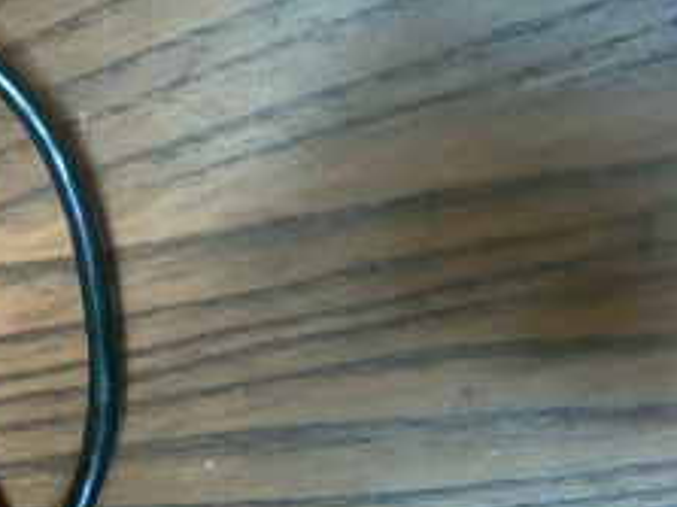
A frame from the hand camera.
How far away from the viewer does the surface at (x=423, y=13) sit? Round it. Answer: 14 centimetres
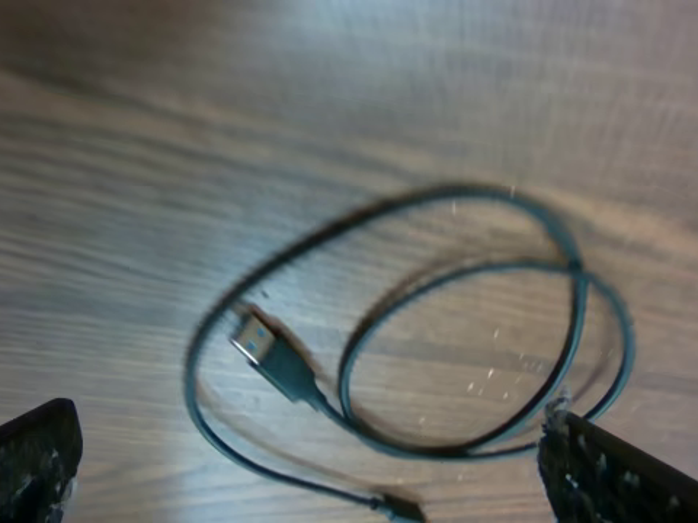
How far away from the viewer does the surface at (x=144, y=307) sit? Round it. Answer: 16 centimetres
